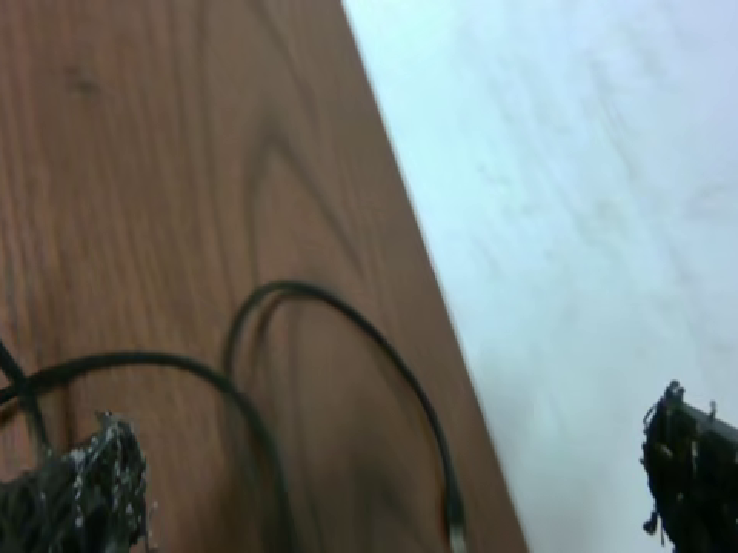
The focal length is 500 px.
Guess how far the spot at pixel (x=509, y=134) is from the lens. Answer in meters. ~0.293m
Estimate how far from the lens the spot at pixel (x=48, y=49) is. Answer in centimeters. ~22.3cm
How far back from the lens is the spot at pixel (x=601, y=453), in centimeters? ~27.6cm
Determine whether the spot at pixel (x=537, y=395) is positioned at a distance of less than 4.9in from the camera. No
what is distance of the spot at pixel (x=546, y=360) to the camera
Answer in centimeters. ~29.3cm
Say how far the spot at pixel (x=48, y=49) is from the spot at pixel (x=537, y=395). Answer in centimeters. ~31.0cm
